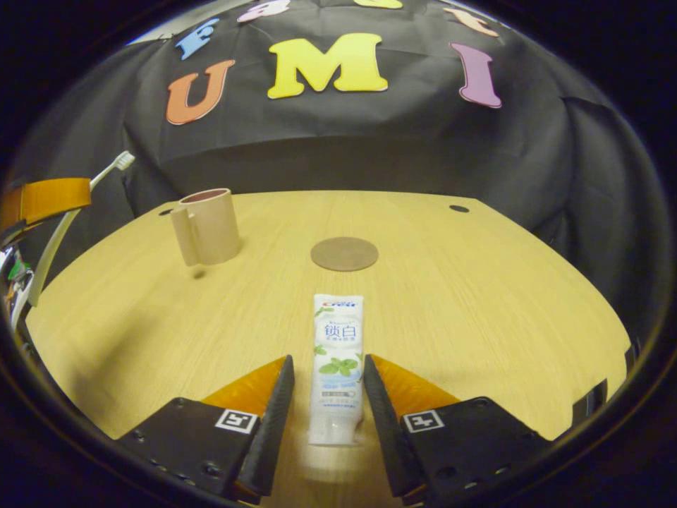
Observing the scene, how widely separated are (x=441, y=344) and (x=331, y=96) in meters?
0.69

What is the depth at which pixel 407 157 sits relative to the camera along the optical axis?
0.56 m

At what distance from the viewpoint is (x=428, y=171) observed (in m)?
0.57

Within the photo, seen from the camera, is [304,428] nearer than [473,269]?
Yes

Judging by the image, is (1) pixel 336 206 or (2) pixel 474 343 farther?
(1) pixel 336 206

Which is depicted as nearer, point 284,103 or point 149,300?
point 149,300

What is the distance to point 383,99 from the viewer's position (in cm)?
47.1

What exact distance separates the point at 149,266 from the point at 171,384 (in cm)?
26.2

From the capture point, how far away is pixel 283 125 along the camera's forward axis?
0.55 metres

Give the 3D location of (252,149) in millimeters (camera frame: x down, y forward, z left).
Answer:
(-358, 577, 254)

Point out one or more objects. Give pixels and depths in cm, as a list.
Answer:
- table (479, 296): 21.8 cm
- toothpaste (336, 360): 13.9 cm

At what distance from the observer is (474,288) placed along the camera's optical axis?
0.764 ft

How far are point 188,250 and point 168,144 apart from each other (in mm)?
600

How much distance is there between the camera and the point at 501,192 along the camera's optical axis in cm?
54.8

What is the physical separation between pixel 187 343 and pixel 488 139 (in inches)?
31.27

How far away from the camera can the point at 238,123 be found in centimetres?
52.2

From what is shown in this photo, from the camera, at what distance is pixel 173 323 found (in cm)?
17.9

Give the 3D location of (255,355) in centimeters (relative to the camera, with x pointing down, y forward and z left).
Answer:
(9.3, 15.8, 6.7)
